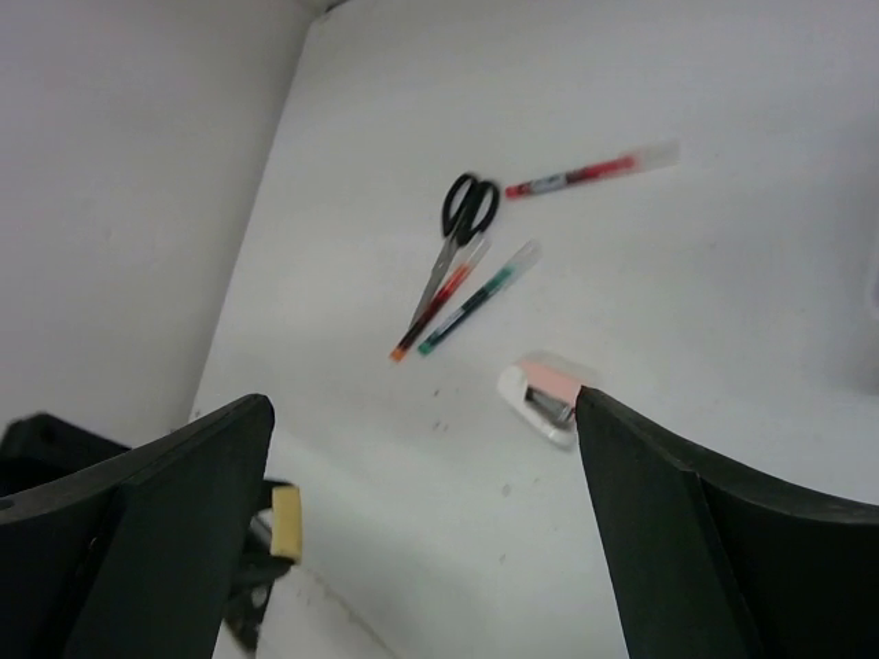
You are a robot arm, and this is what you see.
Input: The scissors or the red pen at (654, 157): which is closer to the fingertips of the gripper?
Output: red pen
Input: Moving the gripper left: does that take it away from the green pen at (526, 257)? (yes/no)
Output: yes
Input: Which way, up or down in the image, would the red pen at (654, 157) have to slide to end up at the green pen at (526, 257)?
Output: down
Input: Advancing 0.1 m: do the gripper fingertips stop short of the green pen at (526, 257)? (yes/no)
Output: yes
